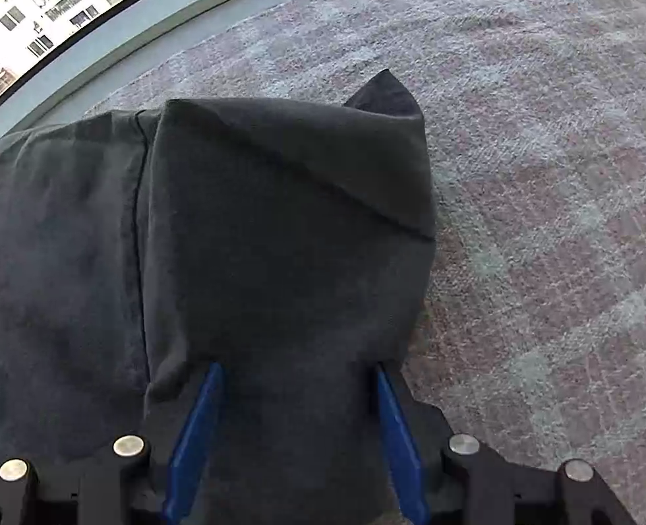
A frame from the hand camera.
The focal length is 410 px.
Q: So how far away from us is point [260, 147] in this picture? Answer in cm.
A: Around 10.9 cm
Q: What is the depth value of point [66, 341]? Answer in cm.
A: Around 12.0 cm
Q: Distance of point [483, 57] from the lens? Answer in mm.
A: Around 172 mm
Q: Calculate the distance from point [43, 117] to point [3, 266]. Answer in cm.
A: Around 21.5 cm
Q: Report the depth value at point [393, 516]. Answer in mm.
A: Around 116 mm
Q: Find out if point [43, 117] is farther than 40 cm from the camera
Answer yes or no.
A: No
